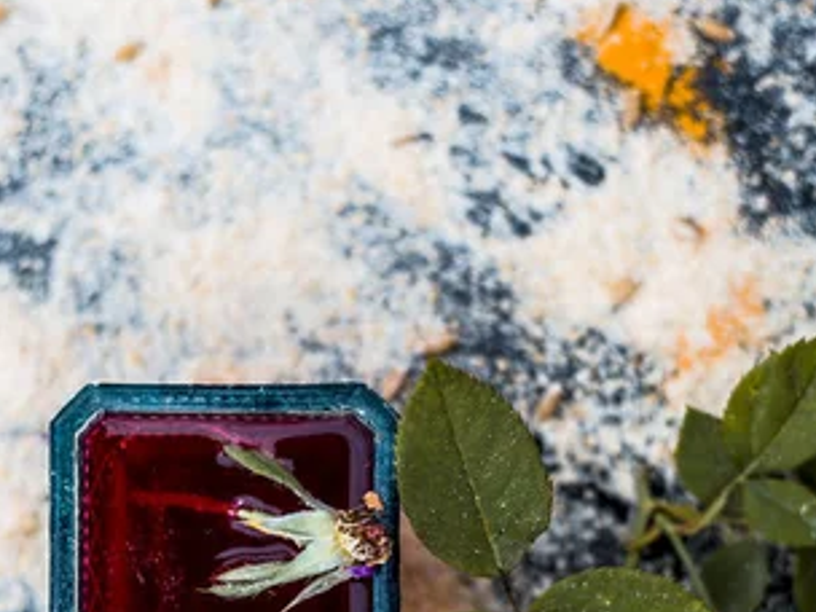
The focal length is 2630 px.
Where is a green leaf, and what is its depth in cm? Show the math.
Pixel: (471, 473)
Endpoints: (433, 363), (500, 570)
Apparent size = sqrt((500 - 433)^2 + (570 - 363)^2) = 218 px
Actual size ≈ 3.9 cm
Depth = focal length * actual size / apparent size = 2630 * 3.9 / 218 = 47.1 cm
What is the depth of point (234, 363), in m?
0.55
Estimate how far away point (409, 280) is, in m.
0.55
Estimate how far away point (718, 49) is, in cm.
55.3
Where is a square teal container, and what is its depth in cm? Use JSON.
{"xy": [73, 548], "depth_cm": 49.5}
